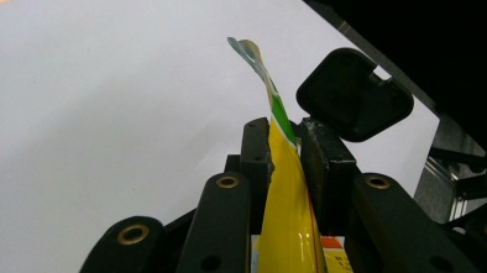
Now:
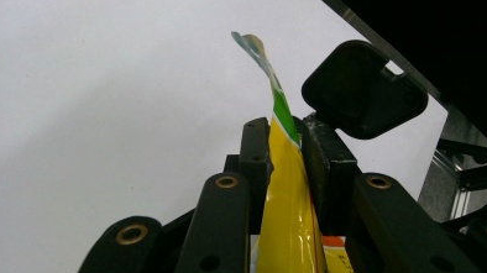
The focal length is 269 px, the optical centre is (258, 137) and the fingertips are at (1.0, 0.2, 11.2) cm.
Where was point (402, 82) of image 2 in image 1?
[389, 86]
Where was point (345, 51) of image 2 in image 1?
[336, 58]
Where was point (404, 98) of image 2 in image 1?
[392, 101]
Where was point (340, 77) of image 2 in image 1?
[332, 82]
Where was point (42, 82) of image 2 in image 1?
[48, 87]
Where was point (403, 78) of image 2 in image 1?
[390, 83]
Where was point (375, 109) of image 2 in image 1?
[365, 112]
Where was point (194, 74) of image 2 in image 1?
[193, 81]
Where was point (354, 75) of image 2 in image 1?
[344, 81]
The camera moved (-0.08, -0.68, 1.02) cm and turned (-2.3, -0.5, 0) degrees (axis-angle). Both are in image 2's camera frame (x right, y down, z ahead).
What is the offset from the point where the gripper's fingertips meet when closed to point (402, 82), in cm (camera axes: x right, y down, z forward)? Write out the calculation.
In image 1: (389, 86)
Lens distortion: small
With the camera's turn undone = (389, 86) rotated by (2.3, 0.5, 0) degrees = (393, 74)
Shift in x = 393 - 402 = -9 px, too small to triangulate
Depth ≈ 17.3 cm
Right of the camera = (x - centre x) * depth / focal length = (402 - 258) * 17.3 / 269 = 9.3 cm
Down from the camera = (y - centre y) * depth / focal length = (82 - 137) * 17.3 / 269 = -3.5 cm
From the fingertips = (right, down, depth) - fingertips = (9.3, -3.5, 17.3) - (1.0, 0.2, 11.2) = (8.3, -3.7, 6.1) cm
Between the fingers? no
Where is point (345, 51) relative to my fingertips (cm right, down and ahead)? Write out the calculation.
In image 1: (336, 58)
Lens distortion: small
With the camera's turn undone = (336, 58) rotated by (2.3, 0.5, 0) degrees = (340, 46)
Shift in x = 340 - 345 = -5 px, too small to triangulate
Depth ≈ 17.6 cm
Right of the camera = (x - centre x) * depth / focal length = (345 - 258) * 17.6 / 269 = 5.7 cm
Down from the camera = (y - centre y) * depth / focal length = (51 - 137) * 17.6 / 269 = -5.6 cm
From the fingertips = (right, down, depth) - fingertips = (5.7, -5.6, 17.6) - (1.0, 0.2, 11.2) = (4.7, -5.8, 6.4) cm
Between the fingers? no
